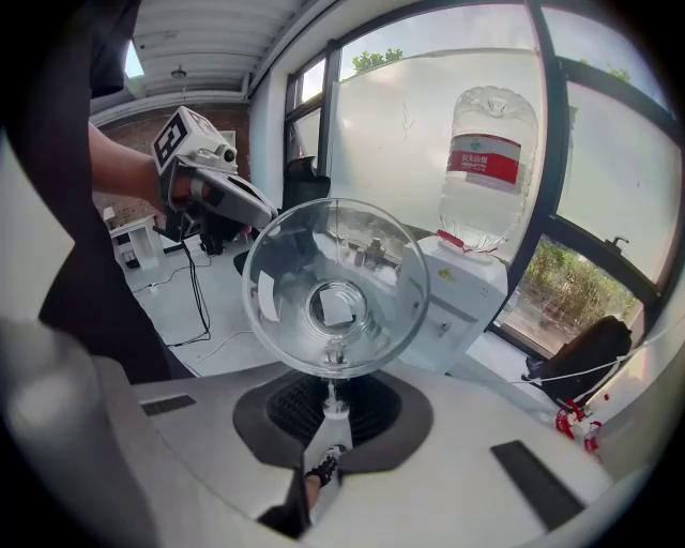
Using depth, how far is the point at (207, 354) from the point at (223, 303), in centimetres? Roughly 54.2 cm
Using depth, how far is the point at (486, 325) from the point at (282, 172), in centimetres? Roughly 260.2 cm
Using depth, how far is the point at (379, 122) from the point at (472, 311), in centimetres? Roughly 137.1 cm
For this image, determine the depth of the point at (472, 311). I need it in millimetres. Roughly 352 mm
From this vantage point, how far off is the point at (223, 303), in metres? Roughly 1.284 m
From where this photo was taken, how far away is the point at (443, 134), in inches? Roughly 27.3 in
